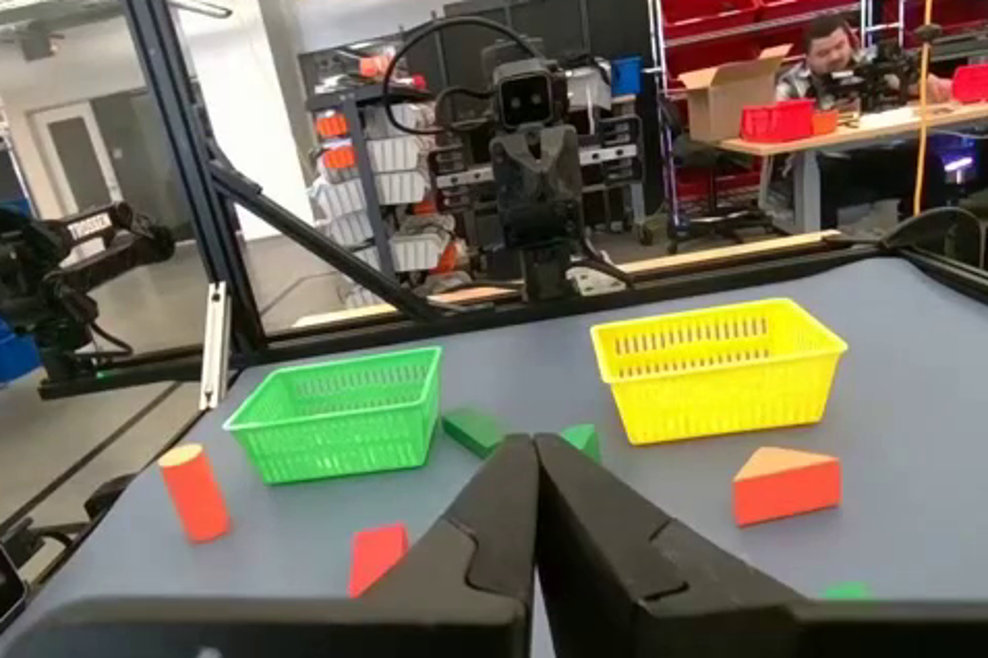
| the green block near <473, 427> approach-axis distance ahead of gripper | 35.1 cm |
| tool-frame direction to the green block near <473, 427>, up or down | down |
